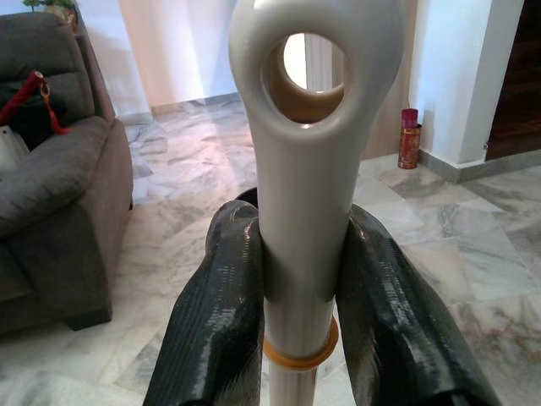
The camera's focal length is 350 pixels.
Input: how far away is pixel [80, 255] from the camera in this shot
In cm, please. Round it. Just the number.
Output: 98
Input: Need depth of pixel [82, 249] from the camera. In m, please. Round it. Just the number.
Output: 0.98
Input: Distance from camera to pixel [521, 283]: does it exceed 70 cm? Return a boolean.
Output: True
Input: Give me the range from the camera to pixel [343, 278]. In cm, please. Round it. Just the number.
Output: 9
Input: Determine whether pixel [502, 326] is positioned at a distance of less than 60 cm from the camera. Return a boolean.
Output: False
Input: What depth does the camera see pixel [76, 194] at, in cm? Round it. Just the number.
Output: 93
